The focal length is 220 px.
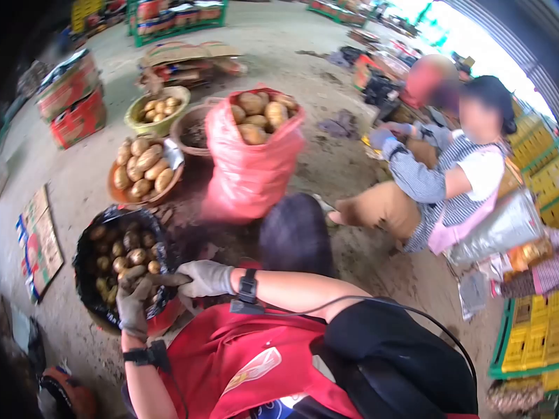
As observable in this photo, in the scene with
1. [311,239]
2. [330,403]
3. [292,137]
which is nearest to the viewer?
[330,403]

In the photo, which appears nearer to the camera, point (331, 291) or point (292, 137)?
point (331, 291)

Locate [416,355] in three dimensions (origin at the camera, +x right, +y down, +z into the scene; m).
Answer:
(0.125, 0.138, 0.137)

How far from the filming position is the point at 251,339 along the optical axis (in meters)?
0.38

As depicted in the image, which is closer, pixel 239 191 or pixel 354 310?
pixel 354 310

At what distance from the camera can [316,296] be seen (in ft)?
1.21

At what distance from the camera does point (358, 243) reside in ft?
3.34

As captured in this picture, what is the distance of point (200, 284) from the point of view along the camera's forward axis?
1.304 ft

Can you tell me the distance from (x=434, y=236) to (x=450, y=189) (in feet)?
1.21

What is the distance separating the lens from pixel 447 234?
667 mm

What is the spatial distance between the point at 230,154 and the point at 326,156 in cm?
81.1

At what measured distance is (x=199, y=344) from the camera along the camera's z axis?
468 mm

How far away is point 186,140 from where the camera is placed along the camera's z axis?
96.0 centimetres

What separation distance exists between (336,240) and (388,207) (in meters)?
0.45

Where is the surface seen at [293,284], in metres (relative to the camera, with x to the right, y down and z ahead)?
(0.025, 0.139, 0.384)

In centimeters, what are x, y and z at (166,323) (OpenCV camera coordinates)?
(-39.2, 36.8, 57.1)

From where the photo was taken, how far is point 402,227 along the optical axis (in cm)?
66.3

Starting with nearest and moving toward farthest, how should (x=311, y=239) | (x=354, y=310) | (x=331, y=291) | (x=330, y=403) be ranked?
(x=330, y=403)
(x=354, y=310)
(x=331, y=291)
(x=311, y=239)

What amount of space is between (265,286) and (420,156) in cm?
98.2

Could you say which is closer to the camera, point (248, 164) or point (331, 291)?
point (331, 291)

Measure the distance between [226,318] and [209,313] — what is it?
0.195 ft

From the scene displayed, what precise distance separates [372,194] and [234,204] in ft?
1.60

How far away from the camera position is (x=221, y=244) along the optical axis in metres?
0.91
